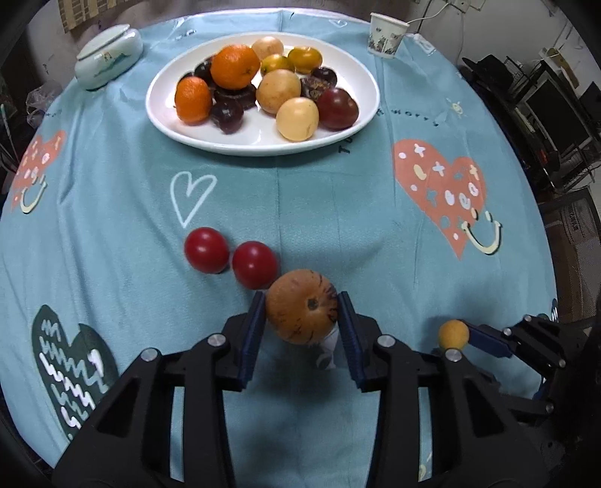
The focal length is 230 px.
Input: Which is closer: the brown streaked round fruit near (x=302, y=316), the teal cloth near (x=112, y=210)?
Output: The brown streaked round fruit.
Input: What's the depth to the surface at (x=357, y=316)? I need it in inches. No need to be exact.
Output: About 4 in.
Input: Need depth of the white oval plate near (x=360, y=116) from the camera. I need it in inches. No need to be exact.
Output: About 8 in.
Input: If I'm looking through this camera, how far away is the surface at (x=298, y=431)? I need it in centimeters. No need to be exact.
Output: About 12 cm.
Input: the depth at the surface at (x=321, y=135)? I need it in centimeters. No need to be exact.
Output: About 19 cm.
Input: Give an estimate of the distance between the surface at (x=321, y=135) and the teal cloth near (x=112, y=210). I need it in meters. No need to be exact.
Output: About 0.20 m.
